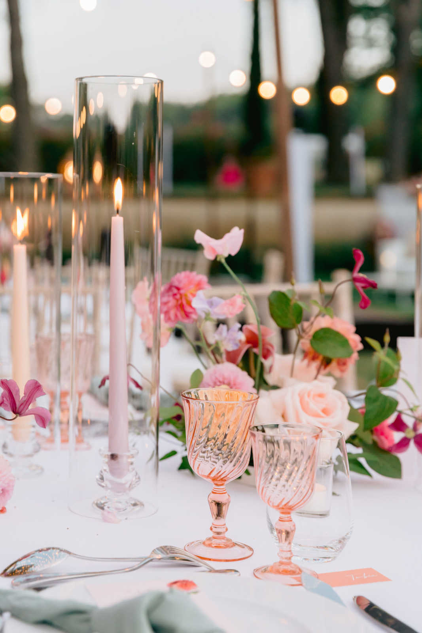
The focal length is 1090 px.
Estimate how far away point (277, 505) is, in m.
0.846
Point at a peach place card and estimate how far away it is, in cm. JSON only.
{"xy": [352, 577], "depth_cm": 85.5}
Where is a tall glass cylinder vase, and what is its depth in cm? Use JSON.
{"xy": [117, 295], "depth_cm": 98.2}
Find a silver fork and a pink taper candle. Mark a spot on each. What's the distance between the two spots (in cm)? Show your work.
Silver fork: at (154, 554), depth ≈ 84.8 cm
Pink taper candle: at (118, 342), depth ≈ 97.8 cm
Gap in the image plane ≈ 16.6 cm
Depth gap = 97.8 - 84.8 = 13.0 cm
Distance = √(gap in the image plane² + depth gap²) = √(16.6² + 13.0²) = 21.1 cm
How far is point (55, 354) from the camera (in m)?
1.162
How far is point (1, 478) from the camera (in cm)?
93.7
